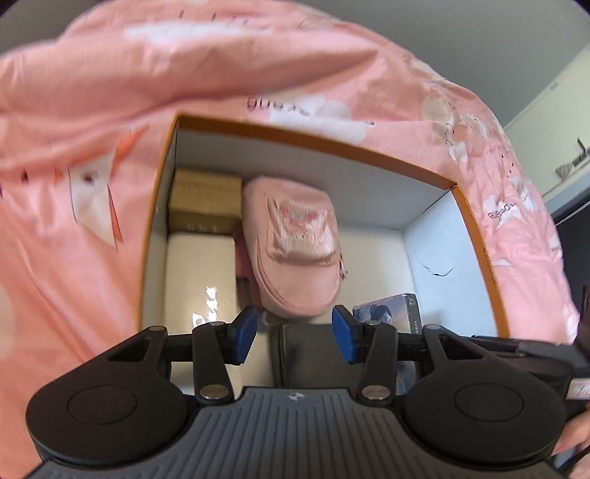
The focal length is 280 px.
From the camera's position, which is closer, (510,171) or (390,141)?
(390,141)

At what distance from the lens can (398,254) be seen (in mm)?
339

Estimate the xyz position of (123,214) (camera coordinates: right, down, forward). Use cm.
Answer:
(-15.3, -2.8, 20.9)

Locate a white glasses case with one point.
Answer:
(201, 273)

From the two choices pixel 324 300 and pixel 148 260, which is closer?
pixel 148 260

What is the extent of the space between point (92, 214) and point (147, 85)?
0.528 ft

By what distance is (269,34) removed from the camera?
289 mm

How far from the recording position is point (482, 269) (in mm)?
237

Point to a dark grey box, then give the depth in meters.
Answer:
[310, 354], 0.204 meters

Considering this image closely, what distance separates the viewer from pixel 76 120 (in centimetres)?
20.9

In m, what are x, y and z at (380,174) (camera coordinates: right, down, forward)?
(0.082, -0.069, 0.252)

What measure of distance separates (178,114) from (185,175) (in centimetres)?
5.4

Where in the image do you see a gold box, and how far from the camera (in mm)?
(205, 199), 204 mm

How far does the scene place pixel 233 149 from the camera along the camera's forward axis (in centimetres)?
20.4

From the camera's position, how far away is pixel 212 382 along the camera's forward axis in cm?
6.4

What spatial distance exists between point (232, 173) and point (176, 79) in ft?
0.514

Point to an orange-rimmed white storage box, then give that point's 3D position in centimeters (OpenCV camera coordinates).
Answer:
(476, 236), at (19.2, -1.1, 24.8)

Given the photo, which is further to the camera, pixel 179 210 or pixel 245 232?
pixel 245 232

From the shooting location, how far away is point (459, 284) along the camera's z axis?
0.262 meters

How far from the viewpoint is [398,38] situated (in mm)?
1340

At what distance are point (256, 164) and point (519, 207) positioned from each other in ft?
2.273

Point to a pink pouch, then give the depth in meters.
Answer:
(295, 254), 0.214 meters
